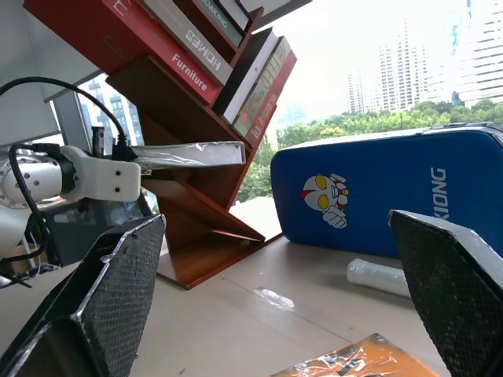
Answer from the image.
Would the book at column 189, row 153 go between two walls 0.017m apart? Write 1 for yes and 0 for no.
0

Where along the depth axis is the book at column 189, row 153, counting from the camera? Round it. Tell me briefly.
Seen from the camera, the book at column 189, row 153 lies at a depth of 40cm.

